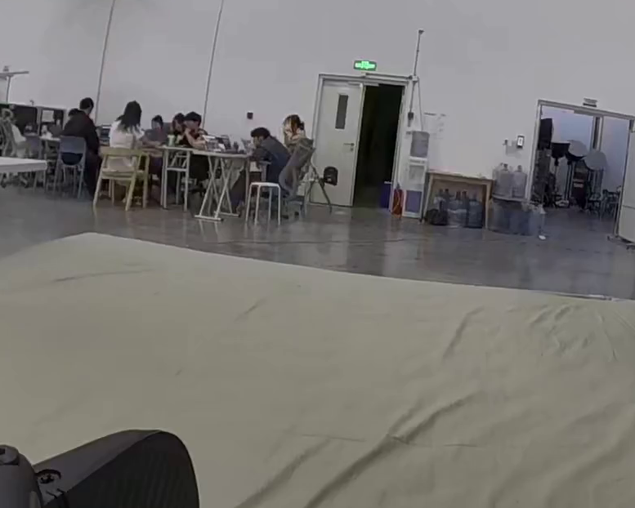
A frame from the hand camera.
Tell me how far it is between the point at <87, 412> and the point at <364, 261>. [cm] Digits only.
384

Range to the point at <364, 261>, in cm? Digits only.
434

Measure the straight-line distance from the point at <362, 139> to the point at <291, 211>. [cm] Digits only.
214

